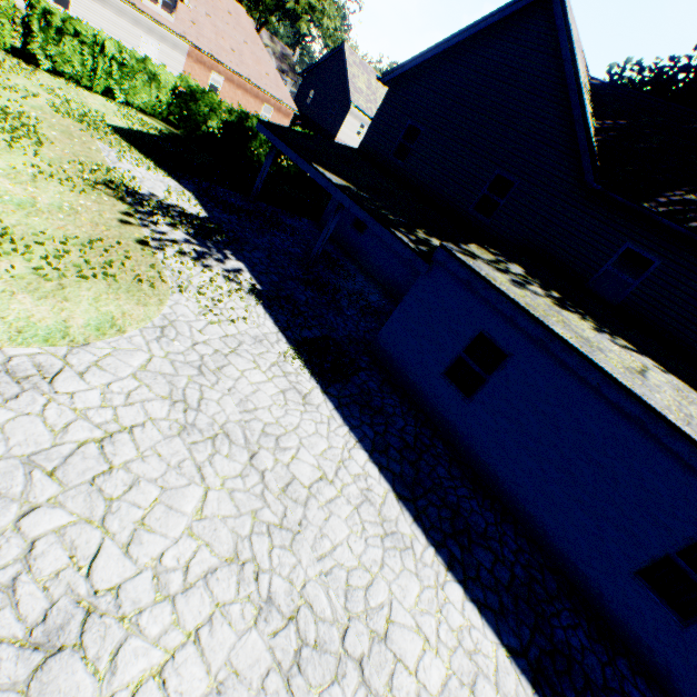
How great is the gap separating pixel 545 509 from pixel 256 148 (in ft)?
75.7

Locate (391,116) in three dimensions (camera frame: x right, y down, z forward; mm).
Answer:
(1941, -10378, 15881)

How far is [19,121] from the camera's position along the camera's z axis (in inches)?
380

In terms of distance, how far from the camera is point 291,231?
1518 cm

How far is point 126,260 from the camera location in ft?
24.3

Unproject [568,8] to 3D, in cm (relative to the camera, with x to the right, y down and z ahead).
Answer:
(727, -1123, 1170)

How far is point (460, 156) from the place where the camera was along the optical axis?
13.7 m

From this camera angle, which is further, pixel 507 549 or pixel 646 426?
pixel 507 549

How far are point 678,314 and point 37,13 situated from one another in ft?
77.1

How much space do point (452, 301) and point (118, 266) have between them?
726 centimetres

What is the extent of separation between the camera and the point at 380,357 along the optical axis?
32.8 ft

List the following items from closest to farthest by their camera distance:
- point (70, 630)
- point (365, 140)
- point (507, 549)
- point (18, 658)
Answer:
point (18, 658) < point (70, 630) < point (507, 549) < point (365, 140)

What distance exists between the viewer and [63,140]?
1036 centimetres

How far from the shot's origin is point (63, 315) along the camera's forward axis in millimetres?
5517

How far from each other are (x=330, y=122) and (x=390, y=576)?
147 feet

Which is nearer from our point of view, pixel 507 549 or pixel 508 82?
pixel 507 549

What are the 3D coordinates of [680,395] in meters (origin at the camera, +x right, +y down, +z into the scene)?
(6.50, 0.91, 6.90)

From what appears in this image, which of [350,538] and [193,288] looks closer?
[350,538]

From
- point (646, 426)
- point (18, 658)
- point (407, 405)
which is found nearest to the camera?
point (18, 658)

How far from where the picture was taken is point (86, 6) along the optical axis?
2314 cm

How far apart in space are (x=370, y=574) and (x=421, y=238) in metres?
8.26

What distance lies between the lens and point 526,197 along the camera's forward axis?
12122 millimetres

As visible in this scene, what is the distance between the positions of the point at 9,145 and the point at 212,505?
33.0 ft
